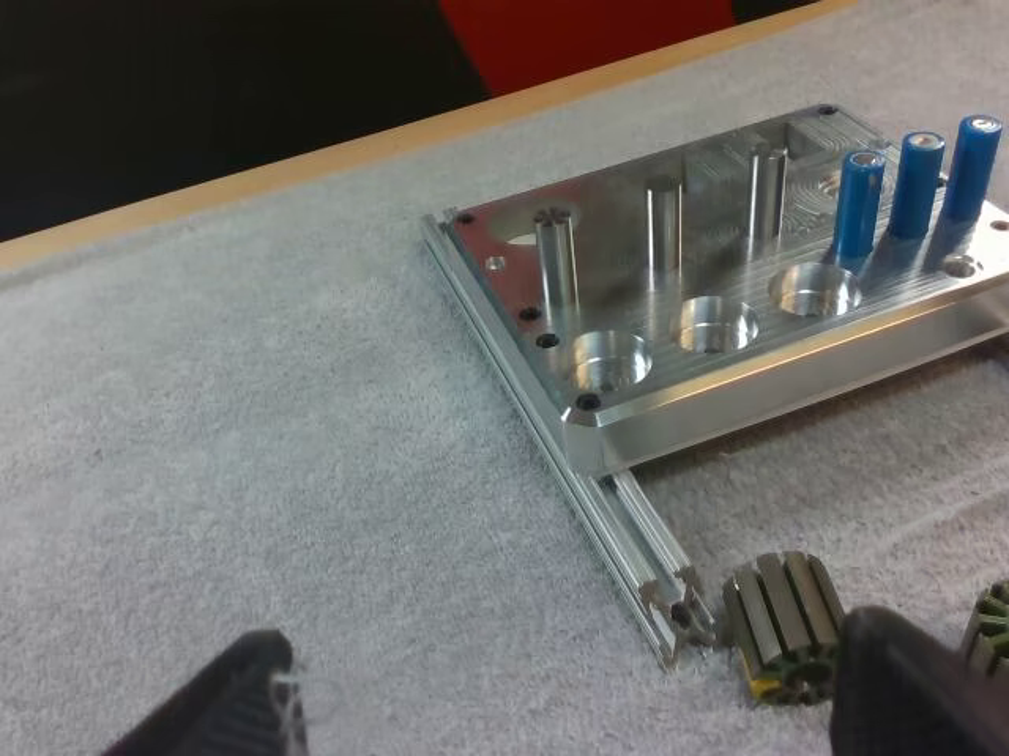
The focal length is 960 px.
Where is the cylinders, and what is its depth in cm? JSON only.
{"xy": [915, 180], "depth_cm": 43.7}
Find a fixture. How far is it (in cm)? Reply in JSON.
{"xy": [710, 339], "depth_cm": 42.6}
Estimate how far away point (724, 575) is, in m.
0.394
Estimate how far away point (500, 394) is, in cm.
49.2
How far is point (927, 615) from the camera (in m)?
0.371
